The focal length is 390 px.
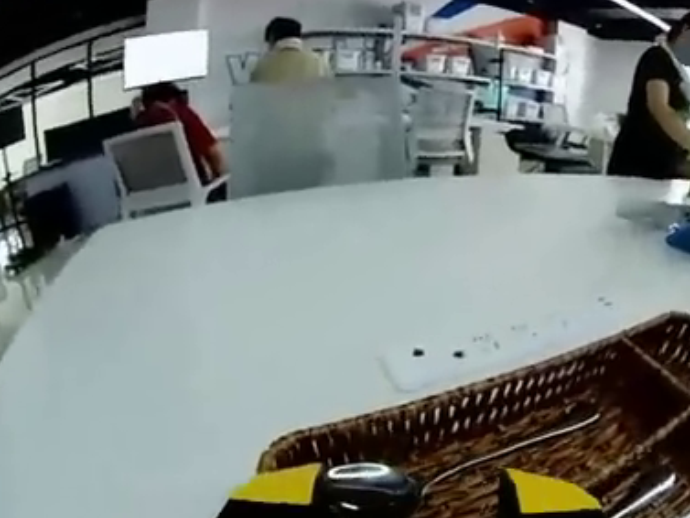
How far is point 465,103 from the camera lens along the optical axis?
234.4 centimetres

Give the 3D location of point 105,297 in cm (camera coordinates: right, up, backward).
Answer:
(-32.2, -4.3, -44.0)

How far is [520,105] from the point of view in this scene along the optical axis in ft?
13.708

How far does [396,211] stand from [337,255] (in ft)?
0.648

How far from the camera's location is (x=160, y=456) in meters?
0.222

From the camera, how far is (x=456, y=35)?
12.855ft

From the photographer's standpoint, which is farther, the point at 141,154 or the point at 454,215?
the point at 141,154

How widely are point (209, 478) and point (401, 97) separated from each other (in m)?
0.929

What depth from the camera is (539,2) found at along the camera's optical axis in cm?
355.5

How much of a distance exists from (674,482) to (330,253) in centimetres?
45.0

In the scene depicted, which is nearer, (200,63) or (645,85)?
(645,85)

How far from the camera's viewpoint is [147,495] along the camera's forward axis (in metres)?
0.192

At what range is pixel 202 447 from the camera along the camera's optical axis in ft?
0.763

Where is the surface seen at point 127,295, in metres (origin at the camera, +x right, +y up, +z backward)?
(-0.284, -0.041, -0.441)

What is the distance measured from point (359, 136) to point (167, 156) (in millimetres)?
1029

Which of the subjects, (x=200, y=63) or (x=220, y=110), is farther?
(x=220, y=110)

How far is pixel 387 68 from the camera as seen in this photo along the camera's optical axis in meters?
4.046
